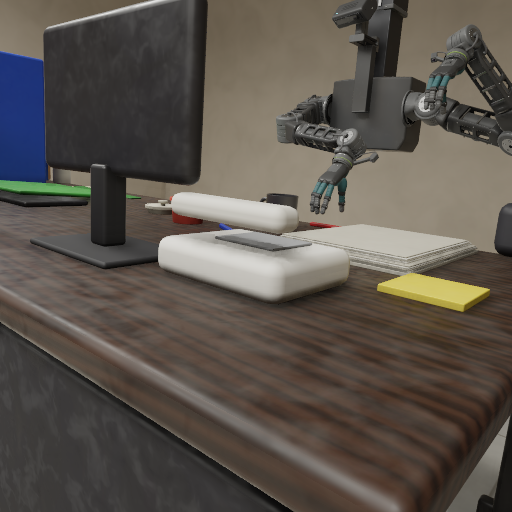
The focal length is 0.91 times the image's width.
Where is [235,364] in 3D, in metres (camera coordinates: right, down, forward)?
(-0.019, 0.100, 0.435)

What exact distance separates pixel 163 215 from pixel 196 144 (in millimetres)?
771

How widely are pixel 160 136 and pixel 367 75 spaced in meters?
1.244

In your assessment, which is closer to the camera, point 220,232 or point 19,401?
point 19,401

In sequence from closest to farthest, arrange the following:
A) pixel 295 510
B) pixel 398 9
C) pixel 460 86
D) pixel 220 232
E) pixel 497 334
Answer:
pixel 295 510, pixel 497 334, pixel 220 232, pixel 398 9, pixel 460 86

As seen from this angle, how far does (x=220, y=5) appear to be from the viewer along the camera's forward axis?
4935 mm

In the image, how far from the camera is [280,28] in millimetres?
4478

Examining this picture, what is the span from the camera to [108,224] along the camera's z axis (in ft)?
2.787

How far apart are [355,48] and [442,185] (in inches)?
55.29

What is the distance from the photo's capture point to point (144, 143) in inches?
30.01

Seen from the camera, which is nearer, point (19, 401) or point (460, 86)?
point (19, 401)

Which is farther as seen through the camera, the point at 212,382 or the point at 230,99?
the point at 230,99

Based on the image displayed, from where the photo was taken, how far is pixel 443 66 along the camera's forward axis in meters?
1.291

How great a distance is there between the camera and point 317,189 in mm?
1363

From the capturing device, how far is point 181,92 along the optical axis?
0.692m

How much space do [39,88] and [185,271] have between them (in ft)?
5.713

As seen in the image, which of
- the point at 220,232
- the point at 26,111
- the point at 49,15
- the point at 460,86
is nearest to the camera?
the point at 220,232

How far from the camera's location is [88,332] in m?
0.488

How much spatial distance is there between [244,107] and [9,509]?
458.9cm

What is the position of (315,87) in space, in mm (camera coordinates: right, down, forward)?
(545, -1542, 4300)

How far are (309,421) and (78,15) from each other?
208.04 inches

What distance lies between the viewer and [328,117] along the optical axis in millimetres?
1928

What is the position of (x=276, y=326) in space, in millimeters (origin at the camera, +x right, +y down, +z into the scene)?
(24, 81, 542)
